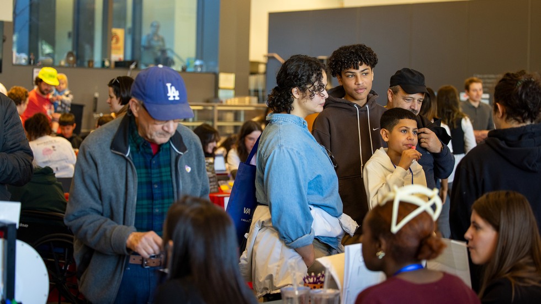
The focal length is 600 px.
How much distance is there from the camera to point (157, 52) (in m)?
12.4

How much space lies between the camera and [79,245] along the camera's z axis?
2.24m

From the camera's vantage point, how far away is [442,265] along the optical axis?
7.55 ft

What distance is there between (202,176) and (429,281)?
3.26 ft

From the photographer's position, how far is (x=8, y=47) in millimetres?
9914

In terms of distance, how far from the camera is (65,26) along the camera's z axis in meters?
11.3

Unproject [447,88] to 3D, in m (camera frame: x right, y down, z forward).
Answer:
(1.64, -0.59, 5.50)

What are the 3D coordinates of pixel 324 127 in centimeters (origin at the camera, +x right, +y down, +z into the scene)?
(29, -13, 319)

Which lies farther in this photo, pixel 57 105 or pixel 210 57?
pixel 210 57

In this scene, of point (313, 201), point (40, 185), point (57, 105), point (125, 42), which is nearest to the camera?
point (313, 201)

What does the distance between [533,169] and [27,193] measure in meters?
3.28

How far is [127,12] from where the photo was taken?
39.7ft

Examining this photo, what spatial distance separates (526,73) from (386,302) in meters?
1.31

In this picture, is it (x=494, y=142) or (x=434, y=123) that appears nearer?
(x=494, y=142)

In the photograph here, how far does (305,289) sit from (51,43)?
10281 mm

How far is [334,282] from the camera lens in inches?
88.0

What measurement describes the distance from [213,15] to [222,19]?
26cm

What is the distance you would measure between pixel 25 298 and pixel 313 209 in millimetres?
1245

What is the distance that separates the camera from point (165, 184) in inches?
85.7

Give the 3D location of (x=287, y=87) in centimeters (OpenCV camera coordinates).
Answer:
(8, -30, 274)

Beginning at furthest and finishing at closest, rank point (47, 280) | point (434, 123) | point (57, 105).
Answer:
point (57, 105) > point (434, 123) > point (47, 280)

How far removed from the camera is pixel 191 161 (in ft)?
7.43

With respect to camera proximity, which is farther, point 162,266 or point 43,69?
point 43,69
